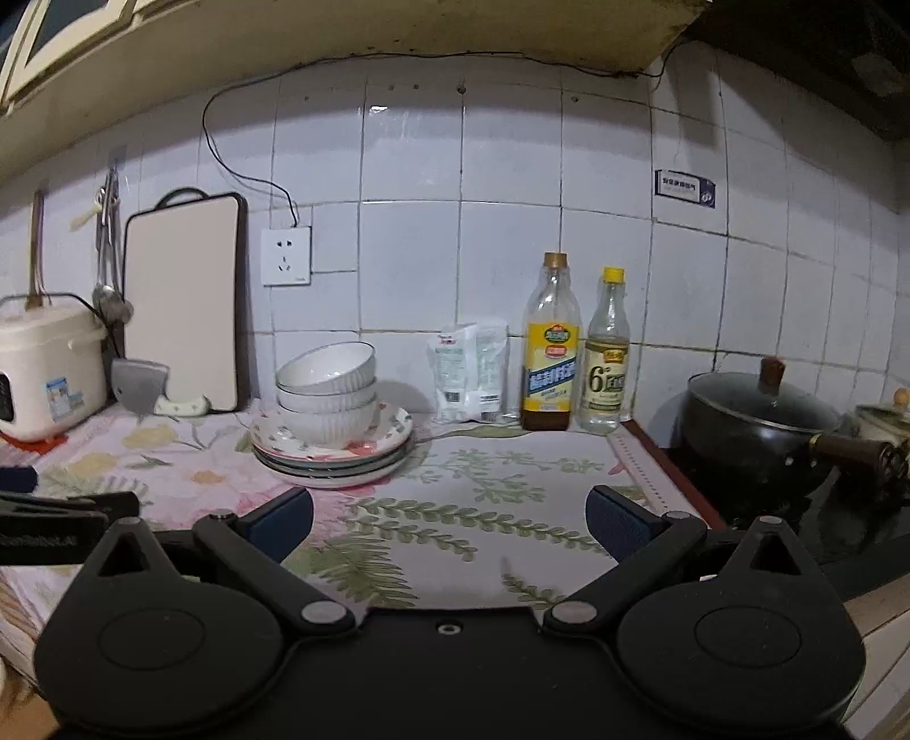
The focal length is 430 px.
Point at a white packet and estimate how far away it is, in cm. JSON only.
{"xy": [469, 358], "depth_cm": 62.6}
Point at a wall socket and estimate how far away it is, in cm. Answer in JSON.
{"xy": [285, 250], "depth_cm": 61.1}
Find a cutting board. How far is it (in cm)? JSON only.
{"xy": [181, 250], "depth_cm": 59.0}
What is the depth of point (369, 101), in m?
0.54
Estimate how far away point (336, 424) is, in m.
0.46
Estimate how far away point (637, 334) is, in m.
0.64
